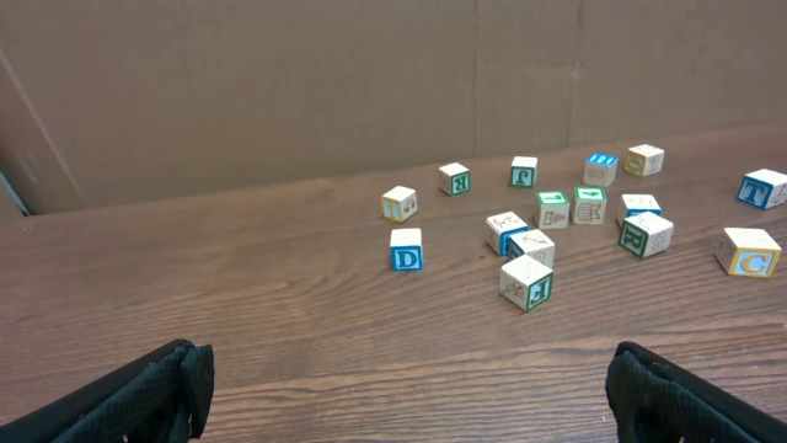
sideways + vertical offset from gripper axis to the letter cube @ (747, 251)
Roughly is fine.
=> The sideways and vertical offset from the gripper's axis to the letter cube @ (747, 251) is 29 cm right and 9 cm down.
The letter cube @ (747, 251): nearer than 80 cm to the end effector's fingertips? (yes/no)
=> yes
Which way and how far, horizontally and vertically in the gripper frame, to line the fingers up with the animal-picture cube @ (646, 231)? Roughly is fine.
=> To center the animal-picture cube @ (646, 231) on the tool axis, the gripper moves 23 cm right and 9 cm down.
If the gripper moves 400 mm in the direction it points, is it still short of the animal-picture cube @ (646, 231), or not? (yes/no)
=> no
